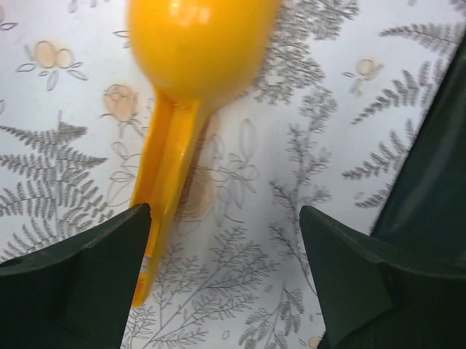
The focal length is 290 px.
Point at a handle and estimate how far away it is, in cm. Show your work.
Pixel: (177, 123)
Opposite edges: (132, 195), (176, 205)
Apparent size = sqrt((176 - 132)^2 + (205 - 195)^2) = 45 px
True size ≈ 2.3 cm
Depth = focal length * true size / apparent size = 290 * 2.3 / 45 = 14.8 cm
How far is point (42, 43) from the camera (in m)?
0.144
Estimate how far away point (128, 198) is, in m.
0.167
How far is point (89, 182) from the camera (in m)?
0.165
